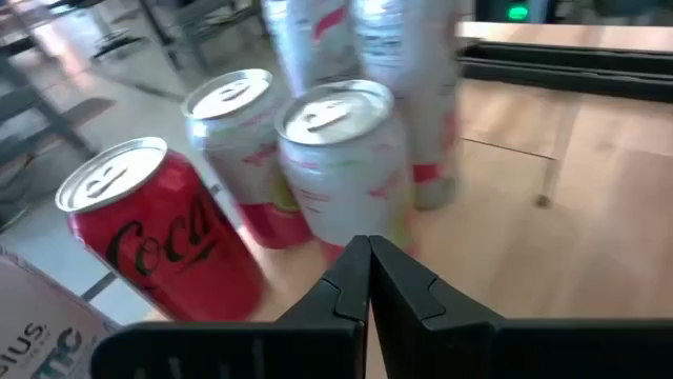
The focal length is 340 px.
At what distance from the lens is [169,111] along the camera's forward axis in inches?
110.47

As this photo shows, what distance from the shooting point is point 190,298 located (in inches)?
7.34

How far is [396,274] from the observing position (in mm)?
77

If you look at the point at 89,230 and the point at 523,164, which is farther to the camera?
the point at 523,164

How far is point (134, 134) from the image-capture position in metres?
2.628

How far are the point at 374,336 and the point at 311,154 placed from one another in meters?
0.121

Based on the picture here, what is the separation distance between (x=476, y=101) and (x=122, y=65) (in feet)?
15.101

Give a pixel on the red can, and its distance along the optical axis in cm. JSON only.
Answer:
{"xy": [158, 232], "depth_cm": 15.8}

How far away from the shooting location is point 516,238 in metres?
0.230

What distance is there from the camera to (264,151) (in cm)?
19.8

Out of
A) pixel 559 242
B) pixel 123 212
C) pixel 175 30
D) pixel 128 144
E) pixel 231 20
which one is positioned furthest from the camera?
pixel 231 20

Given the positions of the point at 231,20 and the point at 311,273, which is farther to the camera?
the point at 231,20

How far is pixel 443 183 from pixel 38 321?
233 millimetres

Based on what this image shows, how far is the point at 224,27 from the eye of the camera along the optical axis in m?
3.766

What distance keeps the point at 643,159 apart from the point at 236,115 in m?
0.358

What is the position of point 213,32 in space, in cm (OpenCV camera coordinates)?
(-136.1, -174.8, 368.5)

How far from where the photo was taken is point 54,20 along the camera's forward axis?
137.21 inches

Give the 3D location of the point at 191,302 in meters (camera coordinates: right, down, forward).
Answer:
(-0.082, 0.061, 0.189)
